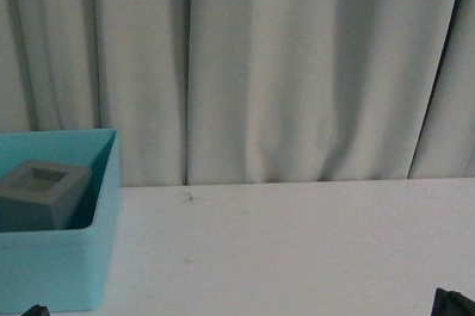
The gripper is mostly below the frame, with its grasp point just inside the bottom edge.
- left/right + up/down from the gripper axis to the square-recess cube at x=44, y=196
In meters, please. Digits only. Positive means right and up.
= (-0.157, -0.175)
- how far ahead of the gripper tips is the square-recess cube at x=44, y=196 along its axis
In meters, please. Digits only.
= 0.360
